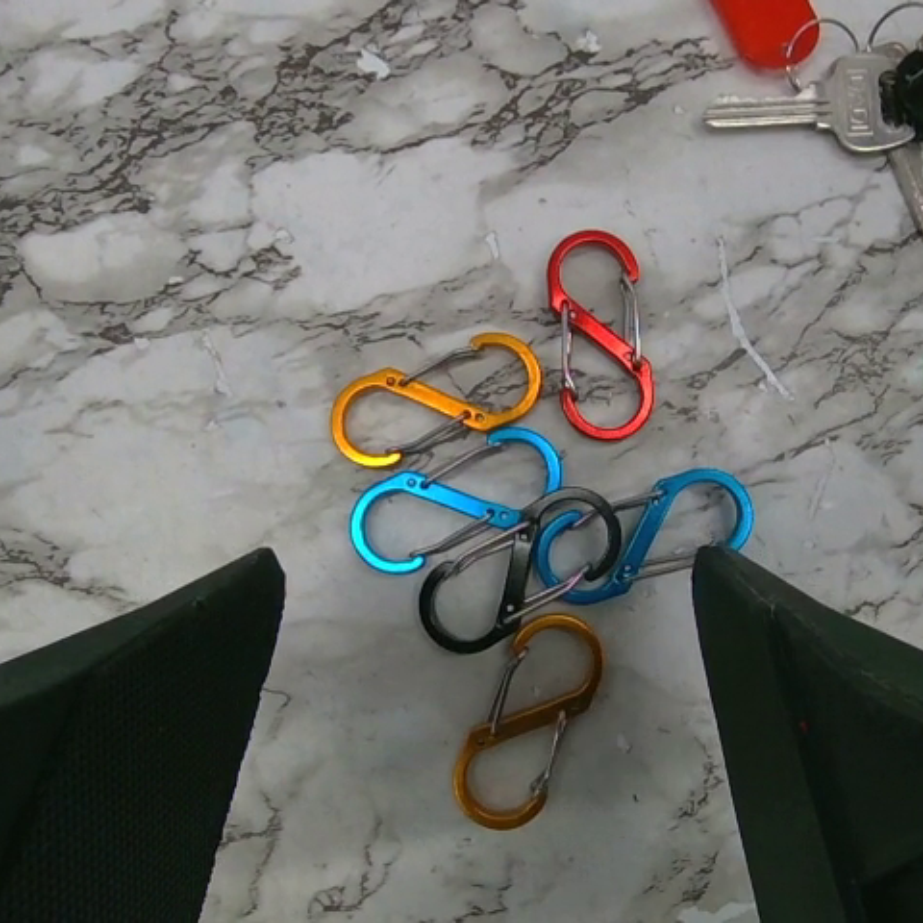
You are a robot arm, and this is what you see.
Trimming the picture from its right side, which would disappear sooner: the red clip at (575, 318) or the red-tagged key at (768, 37)?
a. the red-tagged key
b. the red clip
-> a.
If the picture were flipped upside down, would the red-tagged key at (768, 37) be below the red clip at (575, 318)?
a. yes
b. no
-> a.
Within the frame, could more equal-width items be lined up side by side to the left of the red-tagged key at (768, 37) than to its right?
a. no
b. yes
-> b.
If you swept your eyes up from the bottom edge of the picture, which of the red clip at (575, 318) or the red-tagged key at (768, 37) would you come to first?
a. the red-tagged key
b. the red clip
-> b.
